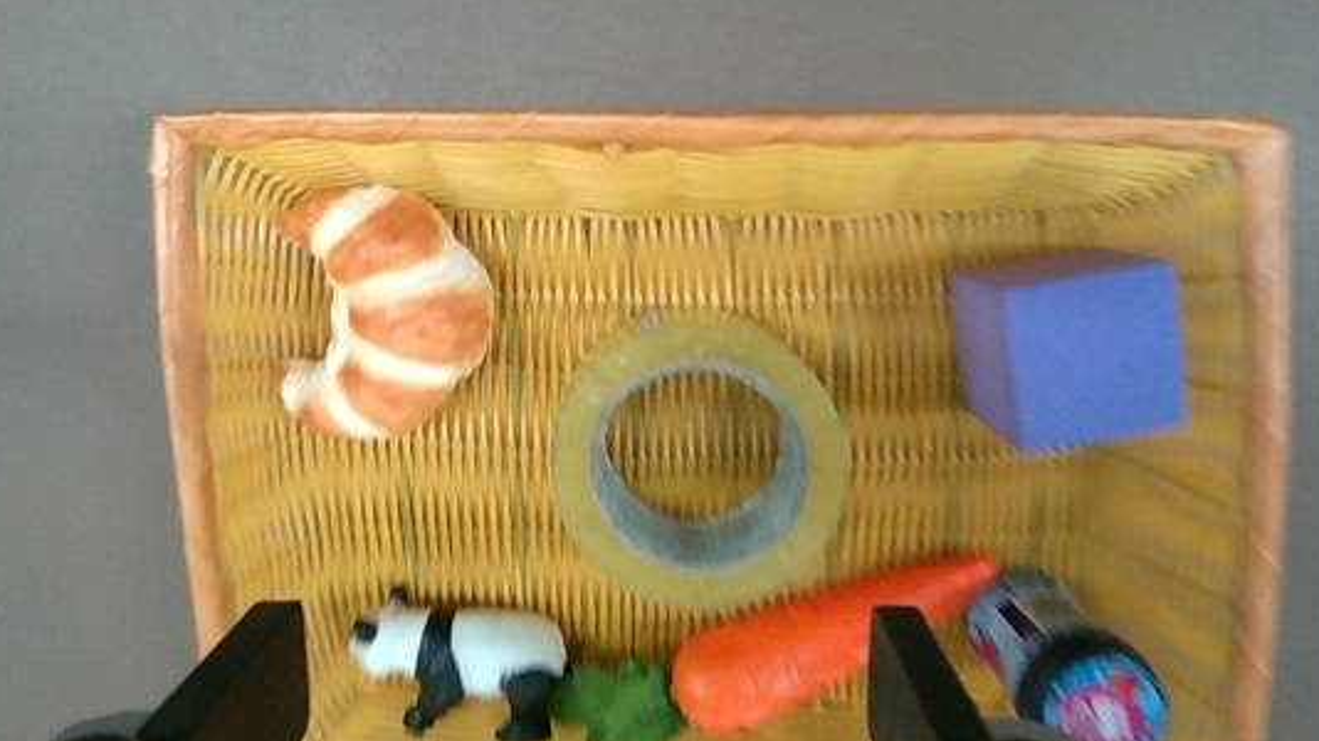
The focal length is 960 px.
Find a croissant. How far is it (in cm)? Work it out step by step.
Position in the image: (411, 295)
Endpoints: (386, 188), (386, 435)
Apparent span = 435 - 188 = 247 px
Real span ≈ 9.4 cm
Depth = focal length * real span / apparent span = 960 * 9.4 / 247 = 36.5 cm
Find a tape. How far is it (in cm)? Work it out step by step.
Position in the image: (729, 559)
Endpoints: (554, 464), (848, 464)
Apparent span = 848 - 554 = 294 px
Real span ≈ 11.0 cm
Depth = focal length * real span / apparent span = 960 * 11.0 / 294 = 35.9 cm
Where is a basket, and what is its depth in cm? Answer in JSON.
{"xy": [818, 228], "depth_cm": 39.4}
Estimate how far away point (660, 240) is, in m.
0.396
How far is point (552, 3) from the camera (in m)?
0.385
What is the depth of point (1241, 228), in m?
0.338
